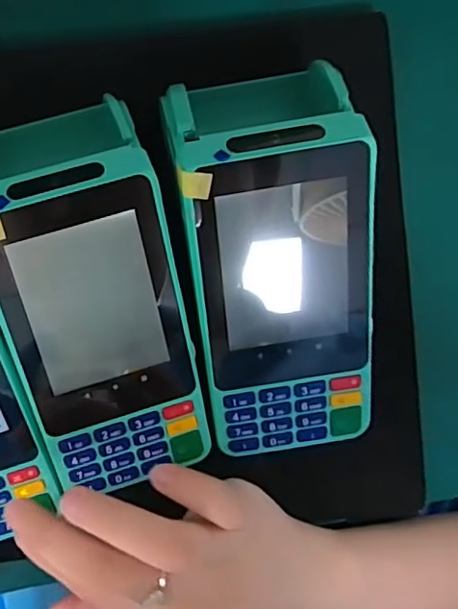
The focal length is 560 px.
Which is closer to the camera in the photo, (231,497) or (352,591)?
(231,497)

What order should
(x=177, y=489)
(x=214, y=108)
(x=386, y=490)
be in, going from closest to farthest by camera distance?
(x=177, y=489) → (x=214, y=108) → (x=386, y=490)

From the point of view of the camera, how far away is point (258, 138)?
217 mm

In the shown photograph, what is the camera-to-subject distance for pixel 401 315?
308 mm

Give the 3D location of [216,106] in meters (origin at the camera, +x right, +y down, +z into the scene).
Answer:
(-0.008, -0.090, 0.252)

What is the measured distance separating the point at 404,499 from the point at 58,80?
0.918 feet

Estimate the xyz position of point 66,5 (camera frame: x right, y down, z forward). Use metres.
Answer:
(-0.079, -0.145, 0.254)

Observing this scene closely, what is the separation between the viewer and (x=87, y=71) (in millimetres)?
261

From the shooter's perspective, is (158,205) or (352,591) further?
(352,591)

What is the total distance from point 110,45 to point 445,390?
0.646 m

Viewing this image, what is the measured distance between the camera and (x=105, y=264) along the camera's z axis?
21.9cm

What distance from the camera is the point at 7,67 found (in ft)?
0.830

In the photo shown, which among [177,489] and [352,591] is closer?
[177,489]

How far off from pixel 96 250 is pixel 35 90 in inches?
4.06

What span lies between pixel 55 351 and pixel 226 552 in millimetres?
102

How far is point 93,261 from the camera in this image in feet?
0.711

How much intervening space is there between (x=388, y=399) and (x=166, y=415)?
4.90 inches

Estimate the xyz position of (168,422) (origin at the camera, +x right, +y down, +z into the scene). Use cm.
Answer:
(-2.9, 5.3, 25.4)

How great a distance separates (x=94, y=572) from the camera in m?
0.203

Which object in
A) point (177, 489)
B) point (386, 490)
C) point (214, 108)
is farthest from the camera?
point (386, 490)

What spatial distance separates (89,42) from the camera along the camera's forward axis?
0.260 meters

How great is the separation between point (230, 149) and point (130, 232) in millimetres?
50

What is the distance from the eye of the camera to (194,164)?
212mm
